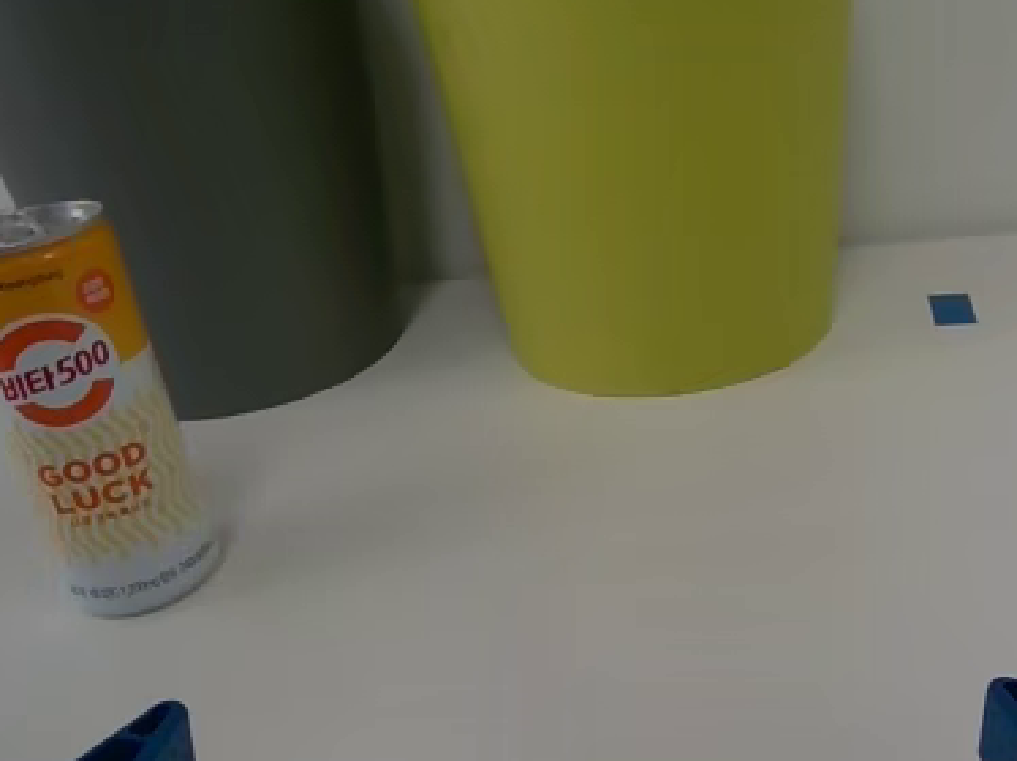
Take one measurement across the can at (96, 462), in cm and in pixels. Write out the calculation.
Physical size ≈ 14.0 cm
Edges: (12, 210), (146, 610)
Size in pixels = √((146 - 12)² + (610 - 210)²) = 422 px
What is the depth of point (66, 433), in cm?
33.4
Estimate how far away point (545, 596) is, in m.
0.346
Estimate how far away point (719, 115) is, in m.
0.406
